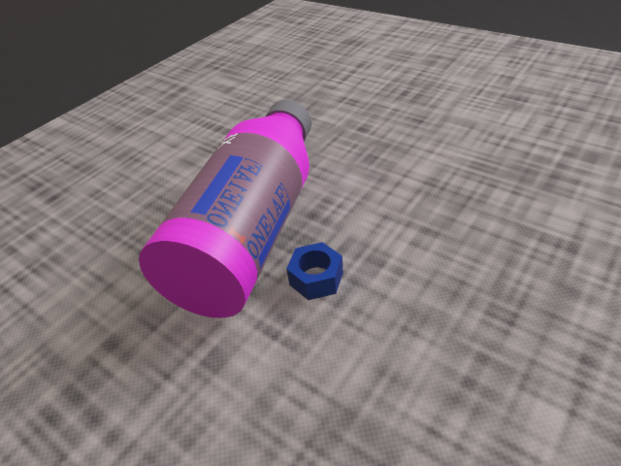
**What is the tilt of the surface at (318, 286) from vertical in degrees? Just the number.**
0

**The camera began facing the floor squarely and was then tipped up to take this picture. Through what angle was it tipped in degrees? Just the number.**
46

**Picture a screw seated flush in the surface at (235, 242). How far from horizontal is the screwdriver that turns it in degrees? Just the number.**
41

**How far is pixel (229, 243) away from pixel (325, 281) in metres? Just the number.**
0.053

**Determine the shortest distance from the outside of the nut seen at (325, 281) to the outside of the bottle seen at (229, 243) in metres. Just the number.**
0.011

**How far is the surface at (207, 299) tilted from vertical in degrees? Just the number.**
0

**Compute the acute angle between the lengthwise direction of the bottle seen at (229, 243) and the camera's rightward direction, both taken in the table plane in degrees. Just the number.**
73

